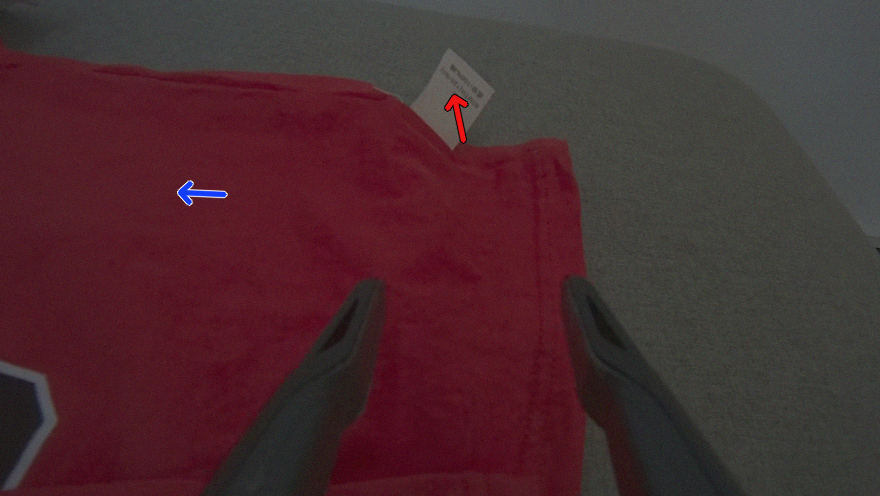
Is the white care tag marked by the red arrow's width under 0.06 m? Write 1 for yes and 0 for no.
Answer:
1
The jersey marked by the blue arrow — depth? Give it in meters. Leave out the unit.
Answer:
0.153
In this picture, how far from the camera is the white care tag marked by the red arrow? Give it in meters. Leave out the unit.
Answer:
0.174
